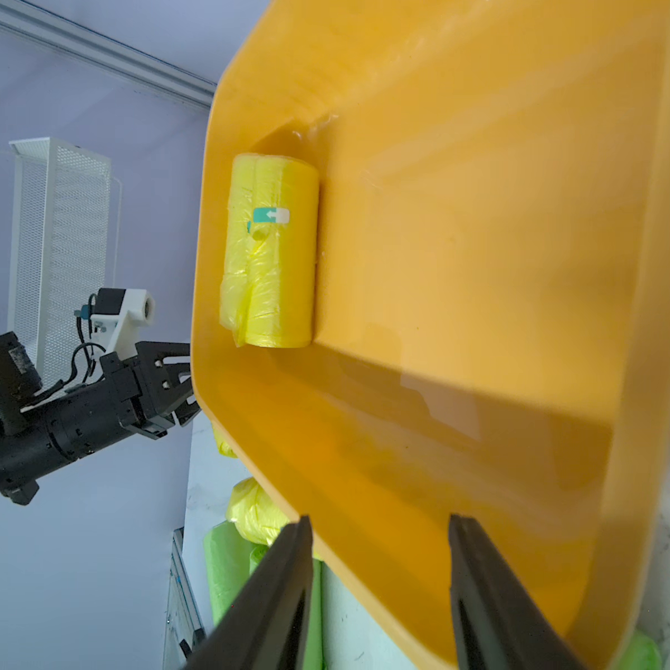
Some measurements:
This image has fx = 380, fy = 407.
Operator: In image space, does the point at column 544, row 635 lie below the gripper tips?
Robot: Yes
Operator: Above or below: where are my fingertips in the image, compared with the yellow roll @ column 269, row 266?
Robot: Below
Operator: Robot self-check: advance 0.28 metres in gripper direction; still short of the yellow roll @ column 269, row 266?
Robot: No
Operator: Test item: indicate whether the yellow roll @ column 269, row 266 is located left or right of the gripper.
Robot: Left
